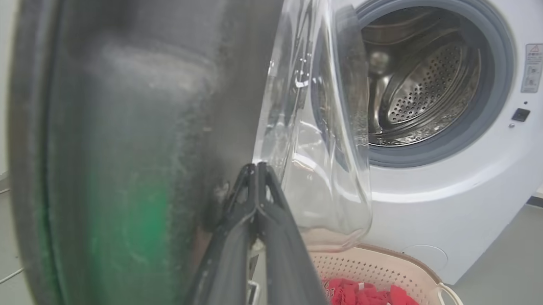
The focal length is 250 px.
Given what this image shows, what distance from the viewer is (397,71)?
50.3cm

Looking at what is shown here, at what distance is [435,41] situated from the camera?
0.450 meters

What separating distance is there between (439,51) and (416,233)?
1.345 feet

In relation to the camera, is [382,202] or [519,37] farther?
[382,202]

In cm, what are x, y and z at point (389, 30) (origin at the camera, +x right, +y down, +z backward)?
(21.4, -22.2, -45.9)

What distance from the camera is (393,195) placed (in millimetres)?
585

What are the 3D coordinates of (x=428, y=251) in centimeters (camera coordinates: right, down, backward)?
(38.8, 24.6, -62.1)

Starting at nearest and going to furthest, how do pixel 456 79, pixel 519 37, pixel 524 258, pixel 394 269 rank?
pixel 519 37 → pixel 456 79 → pixel 394 269 → pixel 524 258

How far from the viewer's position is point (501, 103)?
455mm

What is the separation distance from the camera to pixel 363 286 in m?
0.563

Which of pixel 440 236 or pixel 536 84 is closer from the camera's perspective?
pixel 536 84

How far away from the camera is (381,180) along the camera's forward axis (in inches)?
22.88

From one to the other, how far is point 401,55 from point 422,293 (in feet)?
1.654

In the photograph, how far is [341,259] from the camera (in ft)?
1.942

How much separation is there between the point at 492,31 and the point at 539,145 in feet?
0.750

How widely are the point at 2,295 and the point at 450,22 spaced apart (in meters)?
1.058

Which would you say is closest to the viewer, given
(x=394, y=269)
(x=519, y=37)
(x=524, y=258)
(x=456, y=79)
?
(x=519, y=37)

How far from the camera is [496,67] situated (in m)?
0.433

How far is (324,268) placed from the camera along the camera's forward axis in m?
0.602

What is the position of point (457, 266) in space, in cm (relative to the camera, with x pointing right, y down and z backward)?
(46.6, 28.7, -62.4)

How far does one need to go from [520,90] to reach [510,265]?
66.2 centimetres

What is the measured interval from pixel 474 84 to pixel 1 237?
3.897 ft
